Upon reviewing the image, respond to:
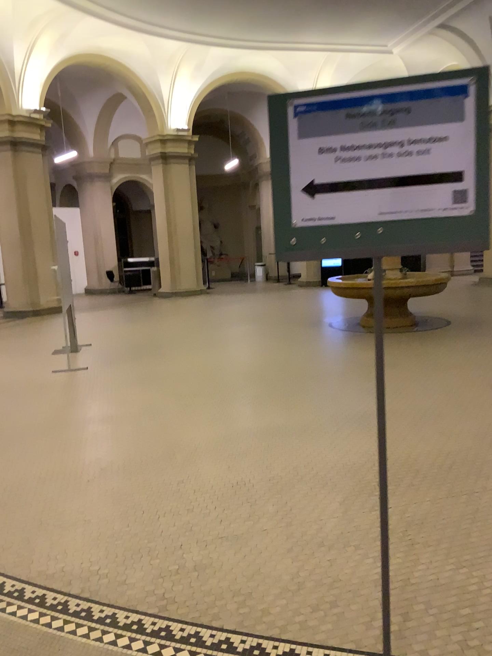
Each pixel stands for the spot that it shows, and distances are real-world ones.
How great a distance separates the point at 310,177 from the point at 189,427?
339 cm

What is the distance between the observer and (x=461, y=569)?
2389 millimetres

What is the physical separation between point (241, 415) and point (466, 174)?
12.1 ft

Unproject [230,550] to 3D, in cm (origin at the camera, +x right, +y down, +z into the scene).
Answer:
(-7, 111, 262)

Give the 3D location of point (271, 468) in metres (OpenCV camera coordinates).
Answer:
(0.17, 0.96, 3.55)

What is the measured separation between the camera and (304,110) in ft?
4.30

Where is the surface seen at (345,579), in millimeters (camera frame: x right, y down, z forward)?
(436, 1115, 2355)

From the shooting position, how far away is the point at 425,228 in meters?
1.29

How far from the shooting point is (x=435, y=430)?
4051mm

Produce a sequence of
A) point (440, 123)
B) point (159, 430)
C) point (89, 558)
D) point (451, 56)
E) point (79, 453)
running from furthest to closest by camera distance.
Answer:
point (159, 430), point (79, 453), point (89, 558), point (451, 56), point (440, 123)

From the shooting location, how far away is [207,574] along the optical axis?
8.05 feet

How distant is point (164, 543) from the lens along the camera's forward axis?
2727 mm

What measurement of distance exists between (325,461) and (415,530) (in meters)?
0.98

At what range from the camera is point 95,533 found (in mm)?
2855

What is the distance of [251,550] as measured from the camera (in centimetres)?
262

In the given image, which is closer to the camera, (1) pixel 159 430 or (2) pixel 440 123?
(2) pixel 440 123

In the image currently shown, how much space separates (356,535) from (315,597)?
517mm

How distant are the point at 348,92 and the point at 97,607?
7.08ft

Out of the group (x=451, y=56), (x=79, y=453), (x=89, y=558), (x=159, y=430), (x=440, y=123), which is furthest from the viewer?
(x=159, y=430)

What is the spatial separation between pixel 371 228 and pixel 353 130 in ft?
0.76

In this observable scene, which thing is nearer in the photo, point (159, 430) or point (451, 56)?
point (451, 56)

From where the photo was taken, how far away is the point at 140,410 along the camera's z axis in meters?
4.94
